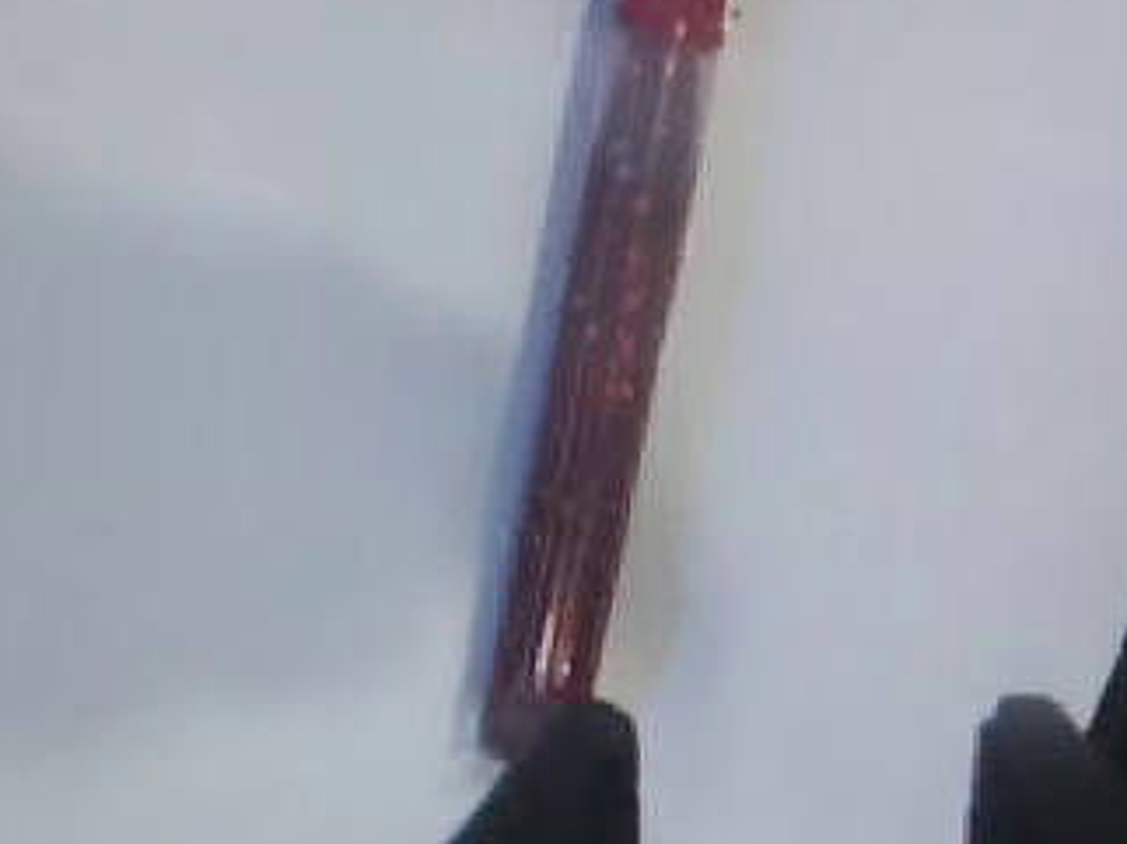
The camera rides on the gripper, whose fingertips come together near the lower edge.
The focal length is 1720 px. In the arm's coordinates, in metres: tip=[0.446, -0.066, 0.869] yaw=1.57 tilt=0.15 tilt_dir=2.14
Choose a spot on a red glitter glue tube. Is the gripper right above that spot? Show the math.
Red glitter glue tube: at (617, 253)
Going straight down, the gripper lands at: (693, 376)
Gap right in the image ~ -0.010 m
Gap up in the image ~ 0.019 m
Image right, in the arm's axes = (cos(yaw), sin(yaw)) = (cos(1.57), sin(1.57)) = (0.001, 1.000)
Image up, in the arm's axes = (-sin(yaw), cos(yaw)) = (-1.000, 0.001)
Move = gap right * image right + gap up * image up = -0.010 * (0.001, 1.000) + 0.019 * (-1.000, 0.001) = (-0.019, -0.010) m
Goal = tip + move = (0.446, -0.066) + (-0.019, -0.010) = (0.427, -0.076) m
Distance to move = sqrt((-0.019)**2 + (-0.010)**2) = 0.021 m
Lined up (within 0.02 m)? 0.021 >= 0.02, so no
